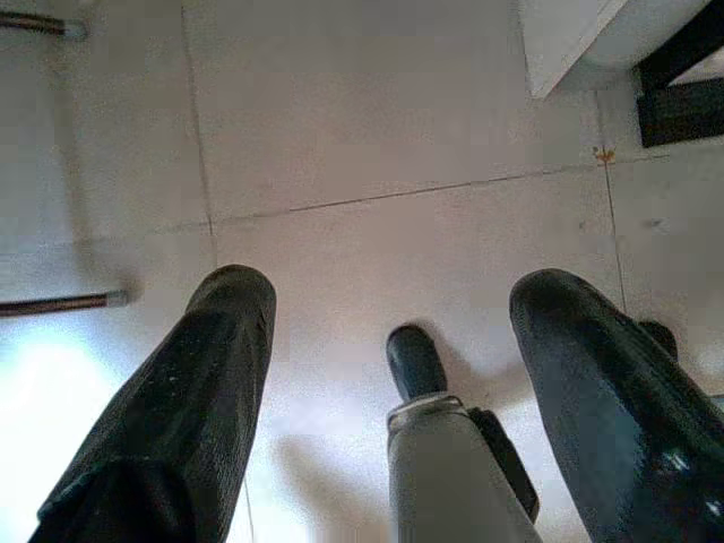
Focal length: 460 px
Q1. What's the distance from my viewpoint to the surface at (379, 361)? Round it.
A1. About 26 inches from the camera.

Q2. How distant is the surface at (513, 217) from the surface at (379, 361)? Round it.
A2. About 11 inches apart.

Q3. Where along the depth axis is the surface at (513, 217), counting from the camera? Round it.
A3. 26 inches or so.

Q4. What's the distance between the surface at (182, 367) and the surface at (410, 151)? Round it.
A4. About 25 inches apart.

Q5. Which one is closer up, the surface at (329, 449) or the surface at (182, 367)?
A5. Pretty sure it's the surface at (182, 367).

